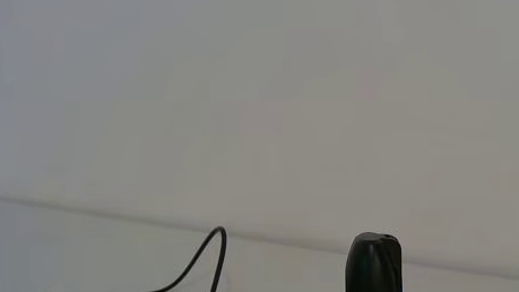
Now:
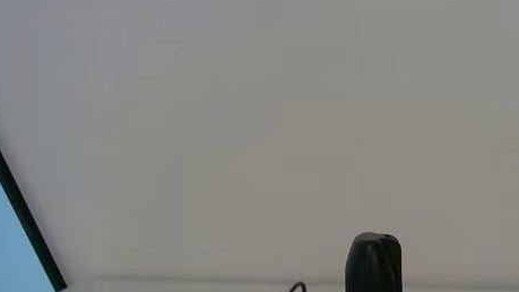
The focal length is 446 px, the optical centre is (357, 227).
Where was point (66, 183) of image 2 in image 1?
out of view
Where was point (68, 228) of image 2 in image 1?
out of view
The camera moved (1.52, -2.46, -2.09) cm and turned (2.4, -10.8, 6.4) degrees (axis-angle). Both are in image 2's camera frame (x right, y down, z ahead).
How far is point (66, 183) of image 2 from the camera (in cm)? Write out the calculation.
Match in image 1: out of view, so can't triangulate
Depth: about 70.0 cm
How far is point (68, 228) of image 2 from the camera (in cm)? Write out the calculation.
Match in image 1: out of view, so can't triangulate
Depth: about 74.5 cm
